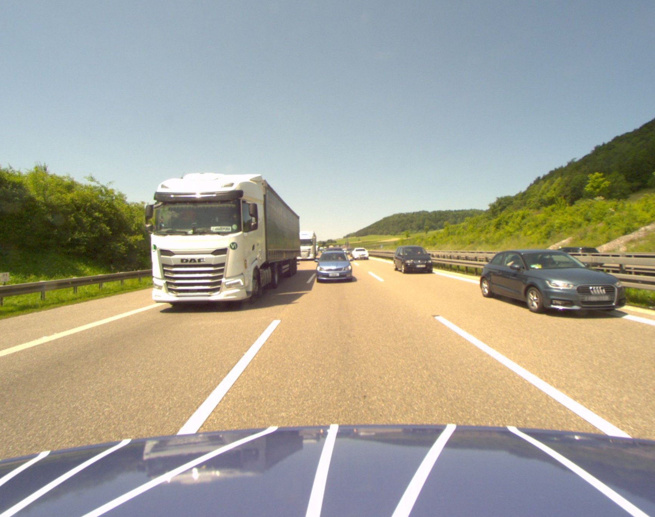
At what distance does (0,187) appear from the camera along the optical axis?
1418 cm

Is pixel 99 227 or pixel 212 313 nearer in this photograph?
pixel 212 313

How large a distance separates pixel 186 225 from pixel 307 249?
36.7m

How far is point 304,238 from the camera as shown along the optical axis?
47117 mm

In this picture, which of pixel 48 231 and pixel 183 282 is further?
pixel 48 231

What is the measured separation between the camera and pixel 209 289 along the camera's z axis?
882 cm

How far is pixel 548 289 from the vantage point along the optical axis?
7519mm

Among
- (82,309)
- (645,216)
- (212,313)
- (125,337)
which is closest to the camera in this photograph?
(125,337)

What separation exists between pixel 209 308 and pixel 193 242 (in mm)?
2406

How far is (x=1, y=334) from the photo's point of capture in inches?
306

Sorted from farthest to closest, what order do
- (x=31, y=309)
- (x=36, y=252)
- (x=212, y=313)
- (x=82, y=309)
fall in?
(x=36, y=252)
(x=82, y=309)
(x=31, y=309)
(x=212, y=313)

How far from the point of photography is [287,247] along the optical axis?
17464 millimetres

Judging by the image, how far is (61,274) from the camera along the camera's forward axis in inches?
611

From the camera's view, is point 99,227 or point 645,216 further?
point 645,216

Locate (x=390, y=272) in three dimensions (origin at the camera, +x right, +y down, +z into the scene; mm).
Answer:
(4075, 881, 22046)

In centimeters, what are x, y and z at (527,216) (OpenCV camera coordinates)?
(3835, -802, 6540)

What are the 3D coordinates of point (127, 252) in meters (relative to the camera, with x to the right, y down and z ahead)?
(-11.22, -0.34, 19.80)

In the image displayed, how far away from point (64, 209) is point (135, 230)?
3.29m

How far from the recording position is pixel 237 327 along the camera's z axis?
7.70 m

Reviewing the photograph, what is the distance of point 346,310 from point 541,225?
63186 millimetres

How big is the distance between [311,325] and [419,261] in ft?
44.0

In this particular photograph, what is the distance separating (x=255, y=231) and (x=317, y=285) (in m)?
7.26

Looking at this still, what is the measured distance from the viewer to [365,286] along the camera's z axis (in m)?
14.7
